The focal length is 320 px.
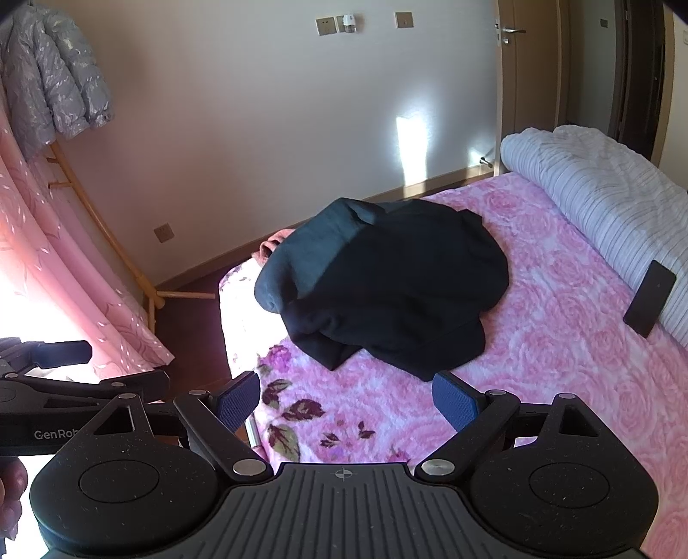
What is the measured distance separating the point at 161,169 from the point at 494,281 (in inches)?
36.69

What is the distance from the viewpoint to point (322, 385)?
1.573 feet

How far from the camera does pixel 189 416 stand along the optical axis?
0.075 m

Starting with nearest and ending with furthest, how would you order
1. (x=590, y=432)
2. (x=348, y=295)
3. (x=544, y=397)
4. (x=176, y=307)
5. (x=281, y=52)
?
(x=590, y=432)
(x=544, y=397)
(x=348, y=295)
(x=281, y=52)
(x=176, y=307)

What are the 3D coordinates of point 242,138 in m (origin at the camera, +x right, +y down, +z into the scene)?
(-0.317, -0.482, 0.827)

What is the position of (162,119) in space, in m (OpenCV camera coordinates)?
(-0.522, -0.507, 0.675)

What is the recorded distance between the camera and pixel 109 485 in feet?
0.135

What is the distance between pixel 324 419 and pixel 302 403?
0.044 meters

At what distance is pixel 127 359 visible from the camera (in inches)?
26.50

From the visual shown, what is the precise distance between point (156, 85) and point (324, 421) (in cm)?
89.7

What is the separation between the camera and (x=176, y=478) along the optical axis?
4.9 centimetres

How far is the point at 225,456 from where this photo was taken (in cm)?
6.0

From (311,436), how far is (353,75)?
0.926m

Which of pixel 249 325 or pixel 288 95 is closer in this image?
pixel 249 325

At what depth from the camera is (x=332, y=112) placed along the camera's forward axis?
85.2 centimetres

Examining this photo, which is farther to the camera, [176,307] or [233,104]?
[176,307]

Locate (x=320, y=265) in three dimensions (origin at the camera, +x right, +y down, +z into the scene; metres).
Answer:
(-0.051, -0.062, 0.557)

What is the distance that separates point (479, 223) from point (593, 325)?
0.881 feet

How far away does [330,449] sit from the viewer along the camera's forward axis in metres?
0.427

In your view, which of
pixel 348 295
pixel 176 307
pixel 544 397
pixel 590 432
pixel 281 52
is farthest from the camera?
pixel 176 307

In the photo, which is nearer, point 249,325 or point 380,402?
point 380,402

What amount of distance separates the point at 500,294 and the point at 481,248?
86mm

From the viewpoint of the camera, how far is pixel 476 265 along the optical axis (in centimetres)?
49.9
